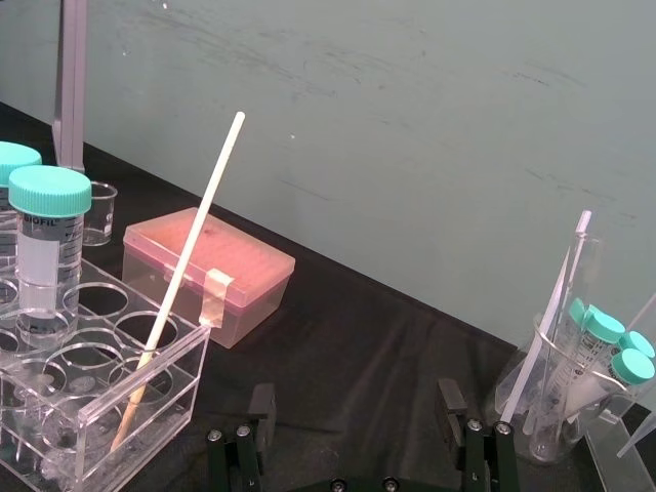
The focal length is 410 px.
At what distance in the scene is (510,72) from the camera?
0.611 meters

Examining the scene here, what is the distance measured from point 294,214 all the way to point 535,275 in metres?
0.458

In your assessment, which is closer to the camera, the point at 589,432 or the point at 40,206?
the point at 40,206

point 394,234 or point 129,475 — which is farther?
point 394,234

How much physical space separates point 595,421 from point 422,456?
0.166 m

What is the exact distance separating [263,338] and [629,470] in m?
0.312

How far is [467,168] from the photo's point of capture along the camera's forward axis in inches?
26.55

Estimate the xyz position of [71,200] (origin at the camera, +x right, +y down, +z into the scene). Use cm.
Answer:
(-12.8, -2.6, 19.6)

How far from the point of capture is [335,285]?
45.2 cm

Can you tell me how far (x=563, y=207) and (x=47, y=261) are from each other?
0.684 meters

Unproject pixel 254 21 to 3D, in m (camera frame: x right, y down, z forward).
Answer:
(-0.138, -0.413, 0.714)

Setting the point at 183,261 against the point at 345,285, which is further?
the point at 345,285

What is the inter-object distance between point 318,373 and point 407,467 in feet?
0.309

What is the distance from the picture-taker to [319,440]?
26.9 cm

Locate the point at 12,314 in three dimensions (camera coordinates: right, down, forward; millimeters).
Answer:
(-167, 32, 209)

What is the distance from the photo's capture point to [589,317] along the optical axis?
0.303 meters

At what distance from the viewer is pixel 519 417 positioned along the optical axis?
1.044ft

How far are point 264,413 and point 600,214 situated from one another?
26.16 inches

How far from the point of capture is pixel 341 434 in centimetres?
27.9

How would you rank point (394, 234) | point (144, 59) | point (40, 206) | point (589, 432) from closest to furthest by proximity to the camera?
1. point (40, 206)
2. point (589, 432)
3. point (394, 234)
4. point (144, 59)

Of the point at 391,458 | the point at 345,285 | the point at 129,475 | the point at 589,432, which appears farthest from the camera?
the point at 345,285

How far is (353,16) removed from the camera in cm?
66.1

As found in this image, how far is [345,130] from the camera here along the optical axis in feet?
2.374
